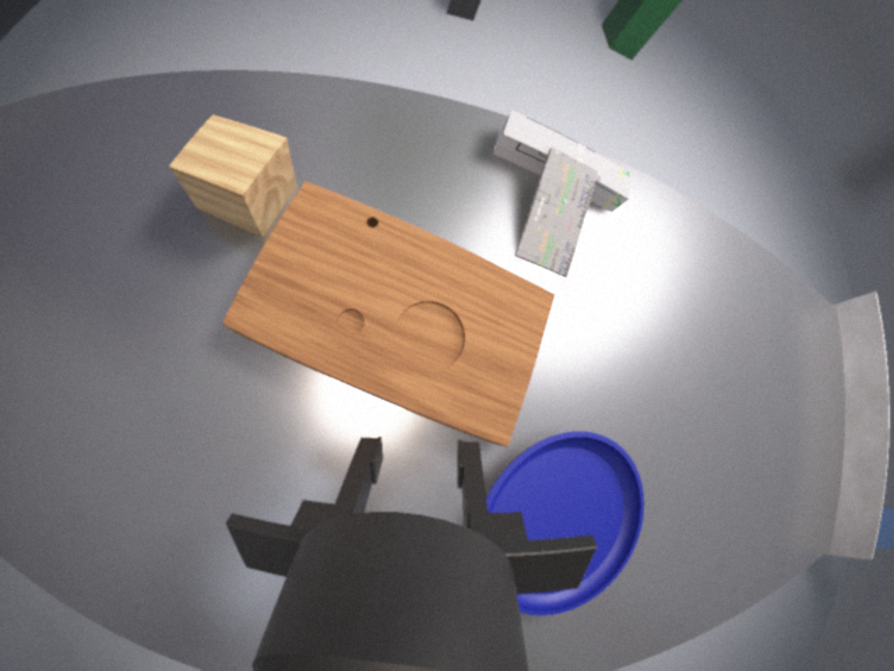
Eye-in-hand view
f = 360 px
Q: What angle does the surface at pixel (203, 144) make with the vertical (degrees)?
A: 90
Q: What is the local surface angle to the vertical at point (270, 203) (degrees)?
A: 0
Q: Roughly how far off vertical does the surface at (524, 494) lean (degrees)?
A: 90
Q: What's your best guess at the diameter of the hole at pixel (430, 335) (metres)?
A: 0.042
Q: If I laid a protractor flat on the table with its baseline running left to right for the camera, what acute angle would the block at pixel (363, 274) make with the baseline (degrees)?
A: 21
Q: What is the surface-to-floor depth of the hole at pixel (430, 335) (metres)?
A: 0.004
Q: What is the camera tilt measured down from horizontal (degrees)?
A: 72
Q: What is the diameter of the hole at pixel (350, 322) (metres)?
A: 0.016
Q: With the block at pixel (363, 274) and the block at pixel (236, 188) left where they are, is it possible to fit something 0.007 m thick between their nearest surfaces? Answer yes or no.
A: Yes
